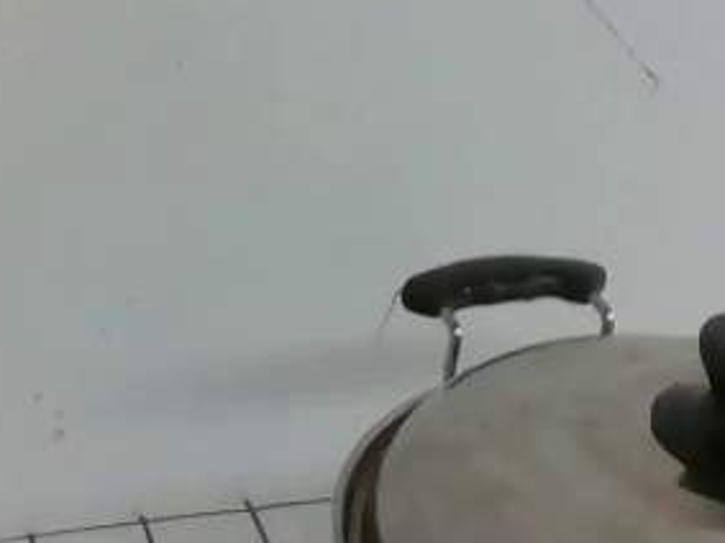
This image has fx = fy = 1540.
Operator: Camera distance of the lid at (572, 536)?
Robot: around 41.9 cm
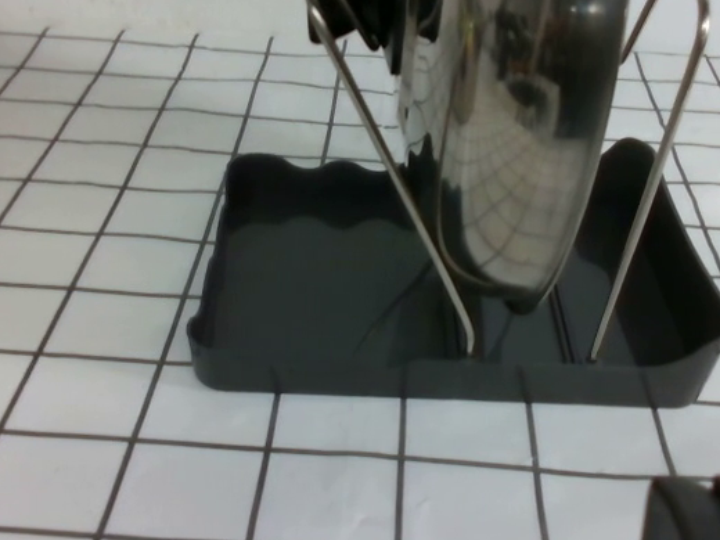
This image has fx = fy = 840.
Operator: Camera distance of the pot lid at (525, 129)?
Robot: around 22.4 cm
